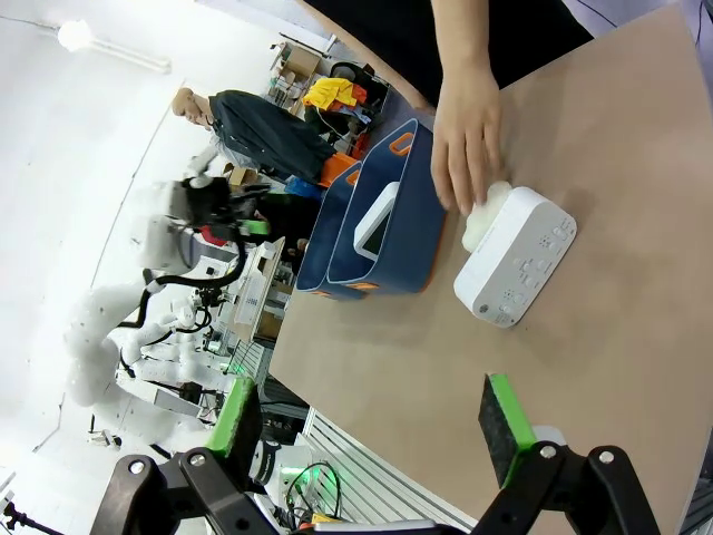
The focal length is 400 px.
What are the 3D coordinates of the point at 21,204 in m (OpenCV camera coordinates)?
(-3.893, -0.823, 3.458)

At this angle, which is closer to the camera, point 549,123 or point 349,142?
point 549,123

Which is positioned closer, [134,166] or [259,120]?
[259,120]

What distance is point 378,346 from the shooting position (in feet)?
2.19

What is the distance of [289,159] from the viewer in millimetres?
2200

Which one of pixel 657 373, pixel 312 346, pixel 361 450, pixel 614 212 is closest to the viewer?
pixel 657 373

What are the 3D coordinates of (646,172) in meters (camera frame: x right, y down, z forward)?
(0.273, -0.098, 0.304)

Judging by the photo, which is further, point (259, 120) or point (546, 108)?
point (259, 120)

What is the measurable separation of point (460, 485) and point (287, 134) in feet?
6.79

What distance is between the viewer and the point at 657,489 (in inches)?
8.04

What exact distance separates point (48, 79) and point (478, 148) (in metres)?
5.53

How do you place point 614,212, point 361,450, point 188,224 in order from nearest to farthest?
point 614,212
point 188,224
point 361,450

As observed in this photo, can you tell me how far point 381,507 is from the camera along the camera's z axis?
2.330 ft

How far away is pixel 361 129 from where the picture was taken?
14.160 ft

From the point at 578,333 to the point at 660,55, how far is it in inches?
12.66

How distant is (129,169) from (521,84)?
15.693 ft

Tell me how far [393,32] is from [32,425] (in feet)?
17.55

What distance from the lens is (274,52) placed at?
421.3cm

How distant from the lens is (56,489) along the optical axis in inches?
106.27

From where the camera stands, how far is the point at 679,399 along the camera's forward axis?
0.719 ft

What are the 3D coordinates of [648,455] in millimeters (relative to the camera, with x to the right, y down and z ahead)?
(218, 134, 224)

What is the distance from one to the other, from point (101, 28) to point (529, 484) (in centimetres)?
555.7

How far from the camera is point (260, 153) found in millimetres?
2205
